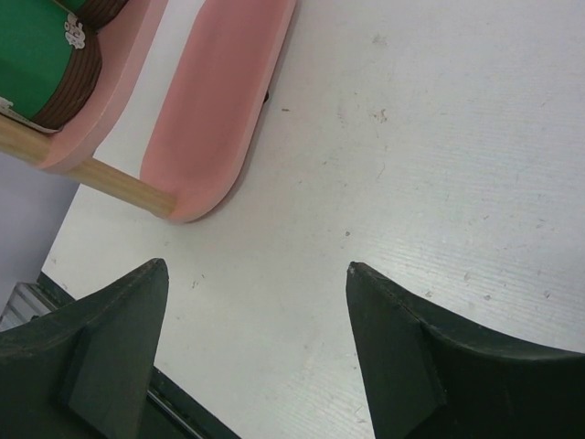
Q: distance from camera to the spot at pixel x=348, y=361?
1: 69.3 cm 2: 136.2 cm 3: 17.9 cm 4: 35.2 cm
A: 4: 35.2 cm
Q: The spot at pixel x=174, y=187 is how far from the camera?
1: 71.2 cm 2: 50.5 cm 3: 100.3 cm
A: 2: 50.5 cm
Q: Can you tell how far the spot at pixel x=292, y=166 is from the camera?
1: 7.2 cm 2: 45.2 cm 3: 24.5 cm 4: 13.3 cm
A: 2: 45.2 cm
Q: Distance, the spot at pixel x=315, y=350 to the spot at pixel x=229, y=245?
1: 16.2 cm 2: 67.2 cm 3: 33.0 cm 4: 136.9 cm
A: 1: 16.2 cm
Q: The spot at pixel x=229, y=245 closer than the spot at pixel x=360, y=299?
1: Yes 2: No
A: 2: No
